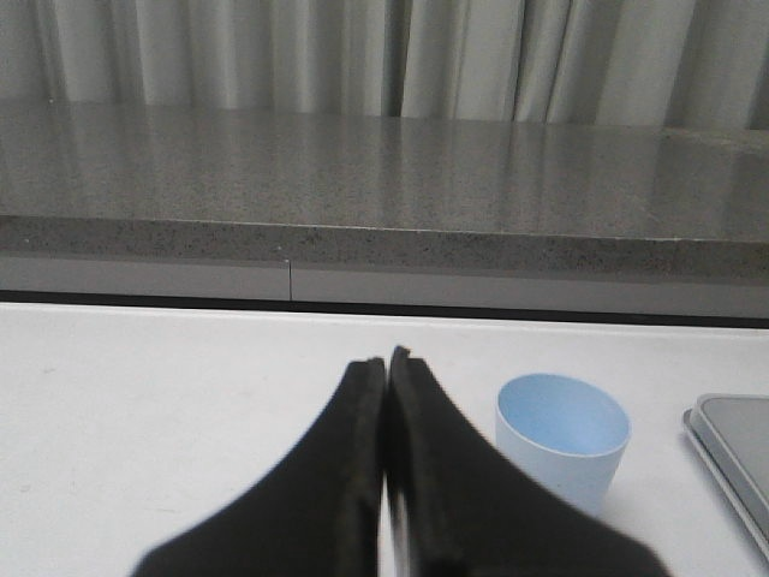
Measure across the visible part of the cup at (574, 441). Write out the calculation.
Physical size ≈ 7.5 cm
Endpoints: (498, 403), (618, 463)
Size in the image = √((618 − 498)² + (463 − 403)²) = 134 px
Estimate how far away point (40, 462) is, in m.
0.406
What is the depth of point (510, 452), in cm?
34.3
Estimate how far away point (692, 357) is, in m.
0.557
